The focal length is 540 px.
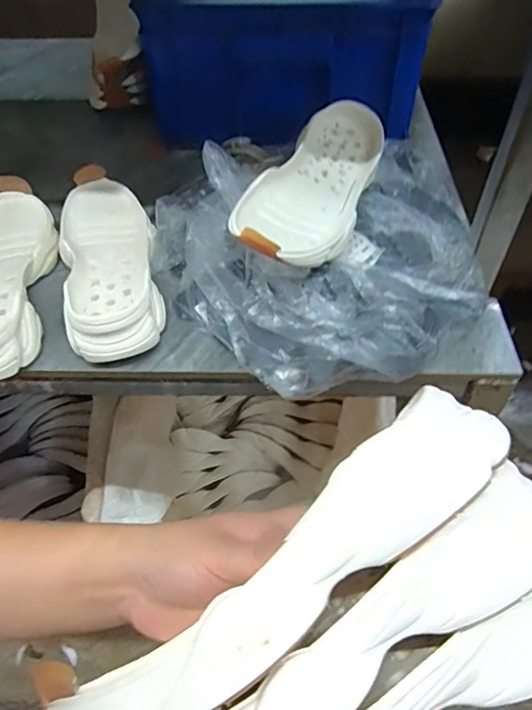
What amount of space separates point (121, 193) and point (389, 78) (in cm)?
35.3

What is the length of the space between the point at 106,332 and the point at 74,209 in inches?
9.01

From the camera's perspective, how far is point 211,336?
0.512m

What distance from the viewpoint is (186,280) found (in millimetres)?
538

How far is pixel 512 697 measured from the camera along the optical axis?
0.811 feet

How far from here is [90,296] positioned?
1.663 feet

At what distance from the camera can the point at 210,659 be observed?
0.694 ft

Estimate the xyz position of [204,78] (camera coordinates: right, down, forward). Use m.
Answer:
(-0.077, -0.350, 0.679)

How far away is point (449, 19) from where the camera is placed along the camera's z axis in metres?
1.587

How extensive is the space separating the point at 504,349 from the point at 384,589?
32.4 cm

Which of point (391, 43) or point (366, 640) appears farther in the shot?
point (391, 43)

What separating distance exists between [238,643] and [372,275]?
0.374 meters

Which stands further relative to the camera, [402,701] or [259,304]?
[259,304]

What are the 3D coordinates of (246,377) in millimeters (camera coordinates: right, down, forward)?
(-18, 20, 487)

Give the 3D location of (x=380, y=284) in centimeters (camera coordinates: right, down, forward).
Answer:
(11.0, -6.7, 51.6)

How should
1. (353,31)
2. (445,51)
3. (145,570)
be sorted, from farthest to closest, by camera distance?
(445,51) > (353,31) > (145,570)

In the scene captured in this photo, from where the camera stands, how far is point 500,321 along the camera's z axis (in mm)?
513

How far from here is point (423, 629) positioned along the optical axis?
0.243 meters

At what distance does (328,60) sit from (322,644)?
63.4 centimetres

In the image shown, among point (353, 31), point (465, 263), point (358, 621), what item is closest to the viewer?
point (358, 621)

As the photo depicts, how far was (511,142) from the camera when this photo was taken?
426 millimetres

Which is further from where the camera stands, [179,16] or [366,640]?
[179,16]

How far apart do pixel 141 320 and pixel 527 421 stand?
4.549 ft
